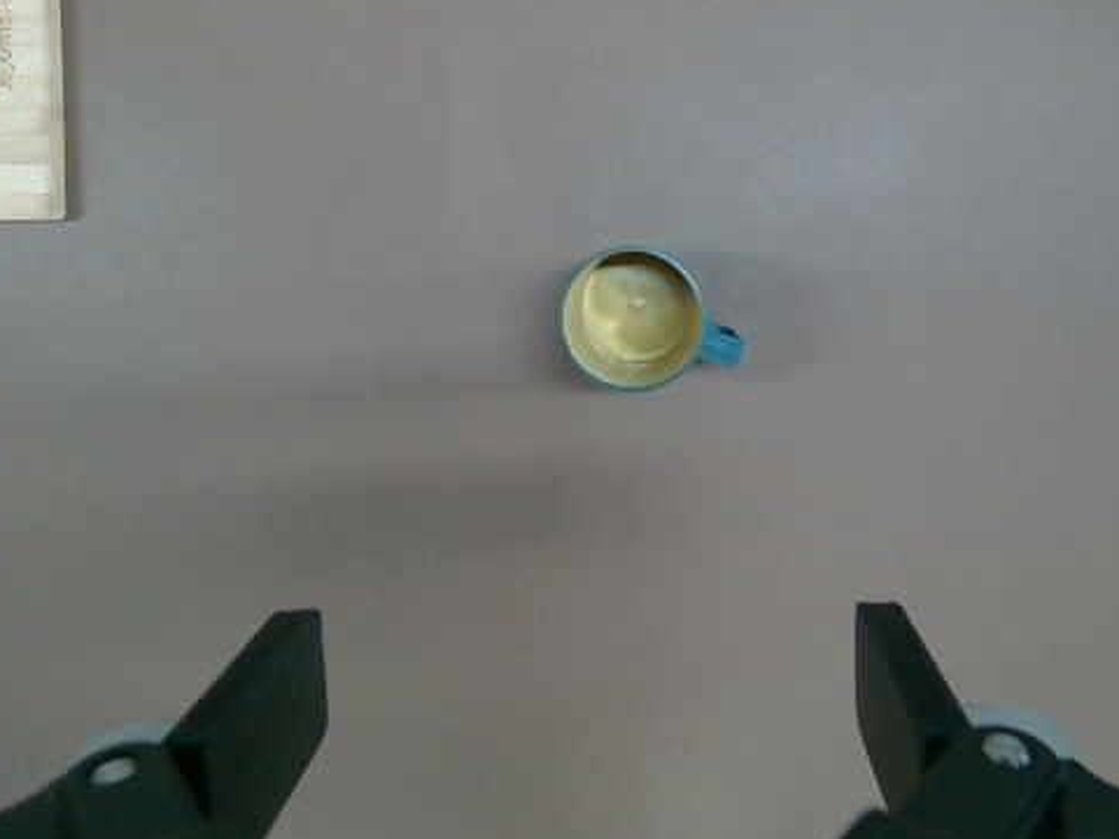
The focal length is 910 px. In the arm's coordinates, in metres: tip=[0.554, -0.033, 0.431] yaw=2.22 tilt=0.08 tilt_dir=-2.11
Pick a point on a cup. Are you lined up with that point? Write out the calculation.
Cup: at (637, 325)
Spot straight below the gripper: (648, 358)
Error right in the image ≈ -0.007 m
Error up in the image ≈ 0.022 m
Image right, in the arm's axes = (cos(yaw), sin(yaw)) = (cos(2.22), sin(2.22)) = (-0.605, 0.797)
Image up, in the arm's axes = (-sin(yaw), cos(yaw)) = (-0.797, -0.605)
Move = error right × image right + error up × image up = -0.007 × (-0.605, 0.797) + 0.022 × (-0.797, -0.605) = (-0.013, -0.019) m
New position = tip + move = (0.554, -0.033) + (-0.013, -0.019) = (0.541, -0.052) m
Length of the move = √((-0.013)² + (-0.019)²) = 0.023 m
Lined up (within 0.02 m)? 0.023 ≥ 0.02, so no
